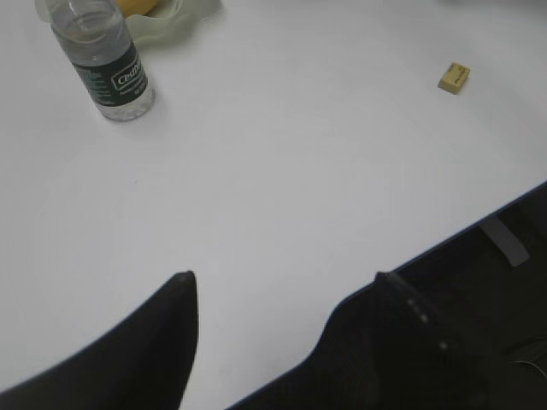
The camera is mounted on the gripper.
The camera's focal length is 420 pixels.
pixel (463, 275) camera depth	107.0 cm
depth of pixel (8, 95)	45.3 cm
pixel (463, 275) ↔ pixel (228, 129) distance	87.8 cm
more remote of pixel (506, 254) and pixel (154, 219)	pixel (506, 254)
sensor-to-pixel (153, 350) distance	8.4 cm
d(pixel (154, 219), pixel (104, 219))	4.3 cm
